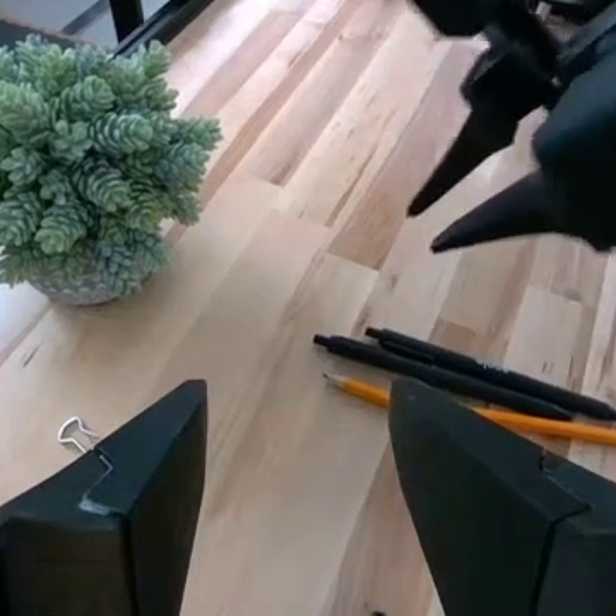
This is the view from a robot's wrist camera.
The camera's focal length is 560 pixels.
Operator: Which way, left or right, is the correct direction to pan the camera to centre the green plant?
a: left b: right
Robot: a
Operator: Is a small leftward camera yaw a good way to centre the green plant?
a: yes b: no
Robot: a
